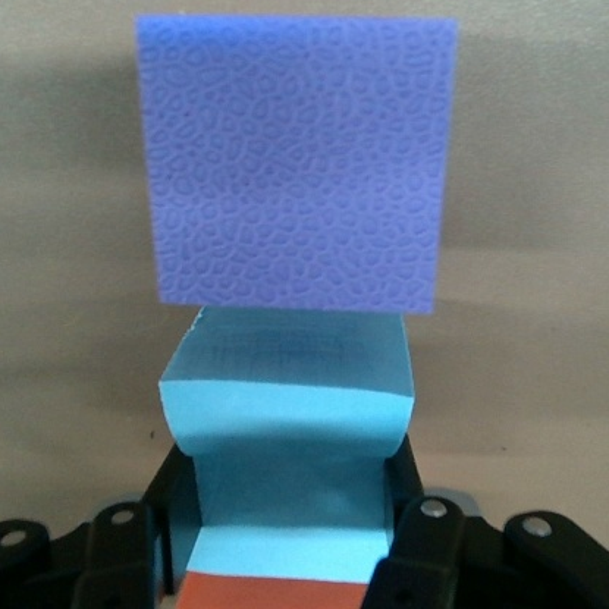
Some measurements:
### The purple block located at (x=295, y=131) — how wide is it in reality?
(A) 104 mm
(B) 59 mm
(B)

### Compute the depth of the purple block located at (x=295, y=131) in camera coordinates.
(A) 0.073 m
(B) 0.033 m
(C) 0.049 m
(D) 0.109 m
(D)

